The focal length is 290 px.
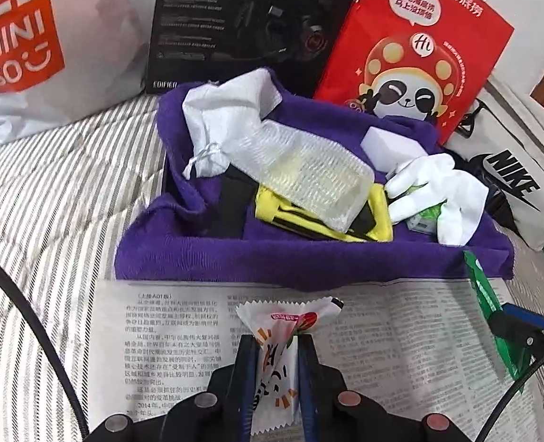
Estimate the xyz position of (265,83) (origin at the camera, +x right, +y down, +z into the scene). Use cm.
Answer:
(-0.6, -12.7, 24.6)

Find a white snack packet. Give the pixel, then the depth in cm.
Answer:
[280, 357], 10.7 cm

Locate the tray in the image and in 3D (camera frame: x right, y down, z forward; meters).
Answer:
[280, 258], at (0.004, 0.020, 0.157)

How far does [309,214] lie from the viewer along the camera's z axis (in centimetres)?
18.2

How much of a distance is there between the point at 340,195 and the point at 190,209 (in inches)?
3.99

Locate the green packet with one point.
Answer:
(488, 306)

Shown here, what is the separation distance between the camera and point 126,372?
11.8cm

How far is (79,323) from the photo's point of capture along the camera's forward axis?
132 millimetres

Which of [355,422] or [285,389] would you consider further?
[285,389]

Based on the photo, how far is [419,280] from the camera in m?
0.213

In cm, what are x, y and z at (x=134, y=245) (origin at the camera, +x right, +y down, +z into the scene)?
(-7.2, 1.1, 14.1)

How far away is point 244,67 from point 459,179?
0.262 m

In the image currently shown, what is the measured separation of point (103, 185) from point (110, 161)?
32 millimetres

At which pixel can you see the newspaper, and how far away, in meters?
(165, 319), 0.143 meters

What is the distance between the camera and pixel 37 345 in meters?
0.114

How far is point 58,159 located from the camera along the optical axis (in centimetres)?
21.4

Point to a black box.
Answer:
(251, 12)

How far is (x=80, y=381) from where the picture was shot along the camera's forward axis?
11.1 centimetres

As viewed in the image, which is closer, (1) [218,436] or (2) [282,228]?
(1) [218,436]

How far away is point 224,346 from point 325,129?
10.46 inches

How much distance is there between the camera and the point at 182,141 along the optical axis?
215 millimetres

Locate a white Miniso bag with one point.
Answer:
(23, 44)

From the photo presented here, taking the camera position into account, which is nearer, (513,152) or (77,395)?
(77,395)
